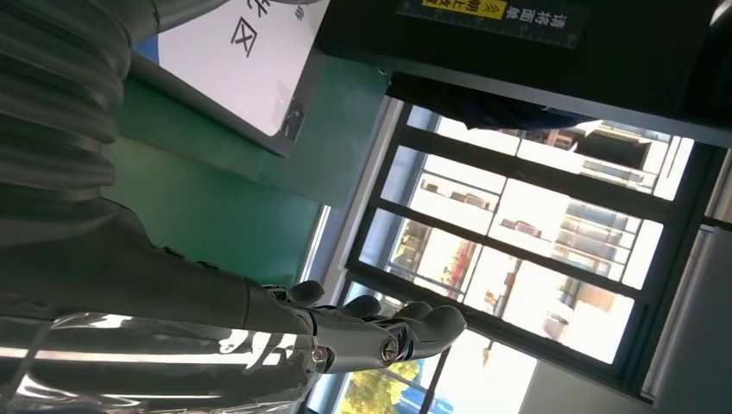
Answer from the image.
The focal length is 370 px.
From where the picture was taken, point column 447, row 32 is about 386mm away.
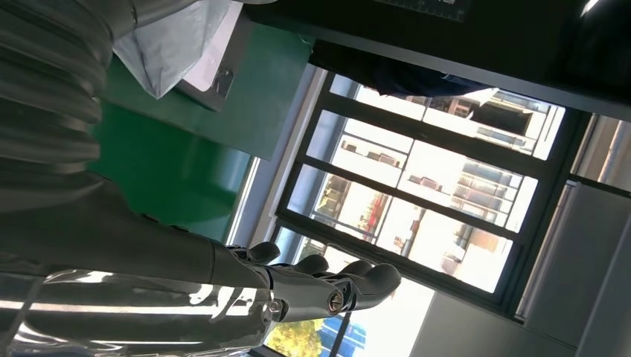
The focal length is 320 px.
From where the picture was taken, point column 552, row 85 is about 323mm away.
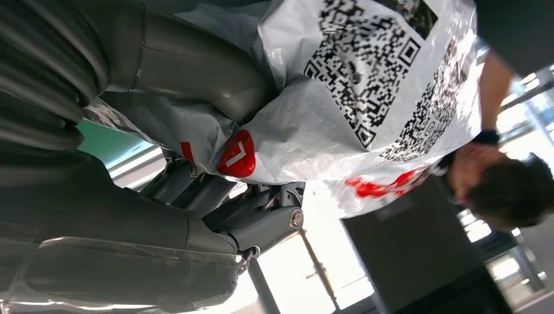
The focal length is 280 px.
From where the picture was taken, point column 398, row 268 is about 314mm away.
